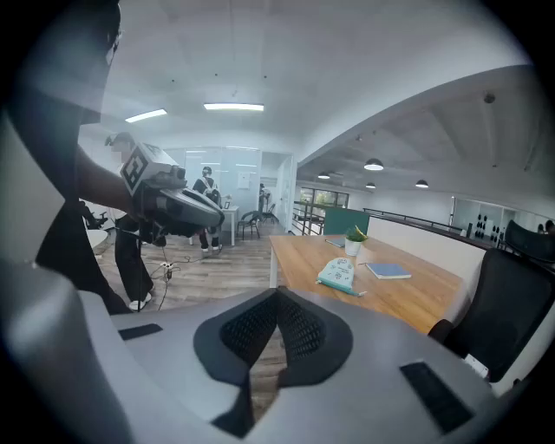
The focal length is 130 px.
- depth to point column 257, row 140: 3.23 meters
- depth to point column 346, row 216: 1.46 meters
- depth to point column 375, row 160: 2.68 meters
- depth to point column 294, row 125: 3.20 meters
